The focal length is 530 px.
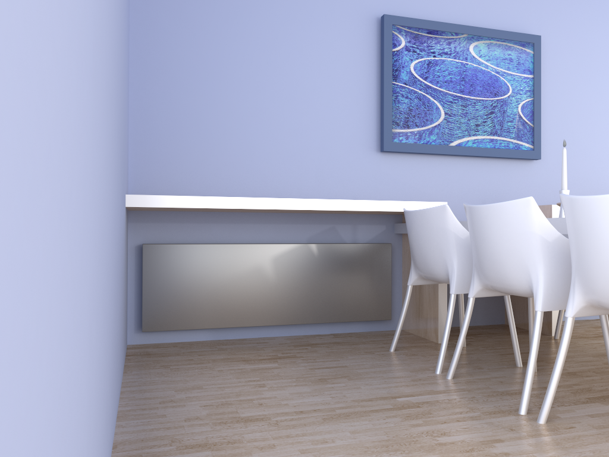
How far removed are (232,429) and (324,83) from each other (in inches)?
92.4

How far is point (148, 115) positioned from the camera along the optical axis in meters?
3.10

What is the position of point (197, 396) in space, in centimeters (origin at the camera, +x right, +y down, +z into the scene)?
(-43, 67, 210)

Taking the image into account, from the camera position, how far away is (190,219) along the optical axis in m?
3.17

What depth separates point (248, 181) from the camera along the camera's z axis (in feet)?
10.7

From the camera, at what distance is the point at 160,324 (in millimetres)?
3034

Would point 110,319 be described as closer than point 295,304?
Yes

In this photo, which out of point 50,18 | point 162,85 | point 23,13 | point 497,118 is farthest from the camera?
point 497,118

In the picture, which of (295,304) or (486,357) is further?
(295,304)

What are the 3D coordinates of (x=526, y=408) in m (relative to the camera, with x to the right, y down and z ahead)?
(0.80, 0.65, 1.90)

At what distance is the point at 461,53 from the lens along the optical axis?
3.64 meters

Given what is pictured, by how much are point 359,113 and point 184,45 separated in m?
1.18

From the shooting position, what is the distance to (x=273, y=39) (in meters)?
3.33

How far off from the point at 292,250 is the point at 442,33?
1.82 meters

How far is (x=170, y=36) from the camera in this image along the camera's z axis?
3.14 metres

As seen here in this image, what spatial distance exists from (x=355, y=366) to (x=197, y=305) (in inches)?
40.9

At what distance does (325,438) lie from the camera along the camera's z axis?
1.68 metres

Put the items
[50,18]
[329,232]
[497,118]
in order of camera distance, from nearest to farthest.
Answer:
[50,18]
[329,232]
[497,118]

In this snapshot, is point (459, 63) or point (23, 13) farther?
point (459, 63)

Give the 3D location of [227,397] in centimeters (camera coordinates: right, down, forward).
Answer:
(-30, 67, 208)

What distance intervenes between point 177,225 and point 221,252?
0.31 m

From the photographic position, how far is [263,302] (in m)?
3.21

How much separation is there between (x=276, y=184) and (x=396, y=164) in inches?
33.5
